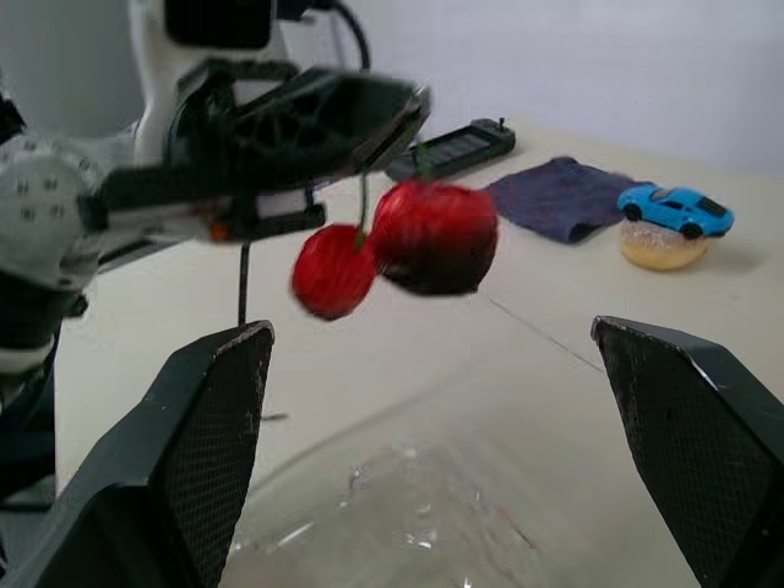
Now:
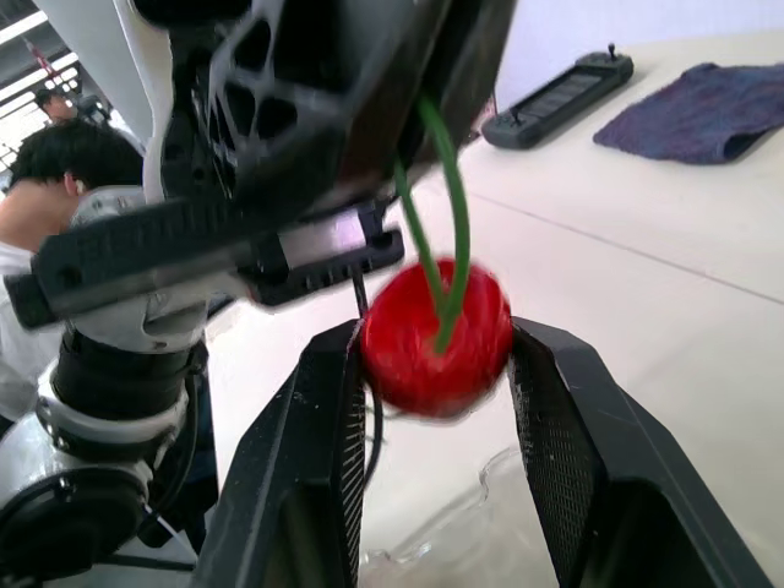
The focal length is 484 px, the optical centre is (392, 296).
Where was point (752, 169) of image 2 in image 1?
[587, 253]
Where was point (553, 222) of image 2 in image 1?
hidden
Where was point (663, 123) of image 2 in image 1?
[531, 197]
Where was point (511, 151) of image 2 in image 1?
hidden
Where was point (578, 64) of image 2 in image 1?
[473, 125]
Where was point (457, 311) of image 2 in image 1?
moved
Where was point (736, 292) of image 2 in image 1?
[561, 349]
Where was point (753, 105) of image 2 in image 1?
[595, 202]
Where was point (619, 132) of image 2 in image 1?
[496, 196]
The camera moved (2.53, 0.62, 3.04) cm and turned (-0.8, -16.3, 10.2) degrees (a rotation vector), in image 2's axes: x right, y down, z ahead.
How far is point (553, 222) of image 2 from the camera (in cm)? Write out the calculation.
In image 1: hidden, so can't triangulate
Estimated depth: about 46.4 cm
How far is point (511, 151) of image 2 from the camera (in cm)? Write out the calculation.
In image 1: hidden, so can't triangulate
Estimated depth: about 63.9 cm
